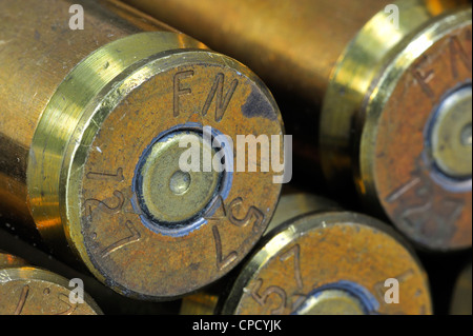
The real-world width of the cartridge rim at (x=121, y=151) is close to 0.02 meters.
From the viewpoint of this photo, the cartridge rim at (x=121, y=151) is 0.09 meters away.
Along the camera's viewing axis, the circular primer ring at (x=203, y=212) is 0.10 meters out.
The Euclidean distance from the circular primer ring at (x=203, y=212) to the cartridge rim at (x=121, y=151) measures 0.01 meters.
